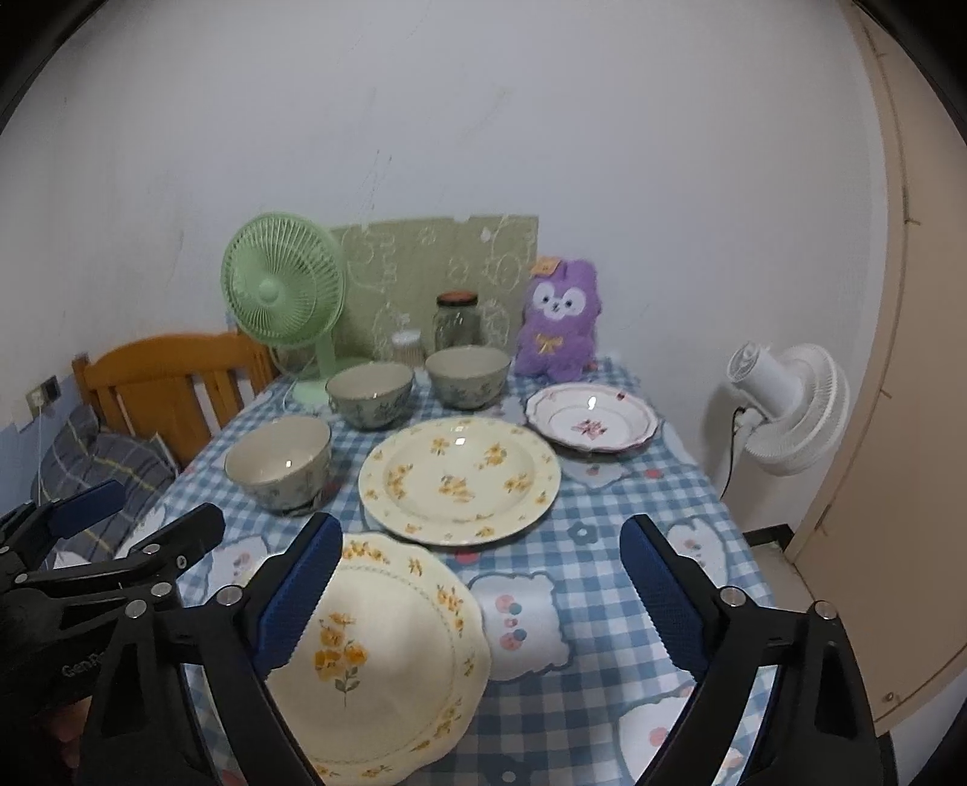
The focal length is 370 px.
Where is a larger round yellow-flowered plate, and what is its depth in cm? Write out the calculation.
Location: (451, 481)
Edge pixels: (359, 485), (559, 478)
Size in the image = √((559 − 359)² + (485 − 478)²) = 200 px
Physical size ≈ 20.2 cm
Depth = focal length × physical size ÷ size in the image = 370 × 20.2 ÷ 200 = 37.4 cm
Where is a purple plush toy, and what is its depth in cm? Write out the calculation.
Location: (562, 306)
Edge pixels: (524, 313), (594, 324)
Size in the image = √((594 − 524)² + (324 − 313)²) = 71 px
Physical size ≈ 12.3 cm
Depth = focal length × physical size ÷ size in the image = 370 × 12.3 ÷ 71 = 64.1 cm
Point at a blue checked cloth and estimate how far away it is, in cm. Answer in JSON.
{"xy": [552, 724], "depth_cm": 18.0}
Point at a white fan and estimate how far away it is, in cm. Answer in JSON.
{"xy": [797, 394], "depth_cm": 53.1}
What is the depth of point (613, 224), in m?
0.60
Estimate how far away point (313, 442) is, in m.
0.39
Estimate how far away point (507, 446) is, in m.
0.43
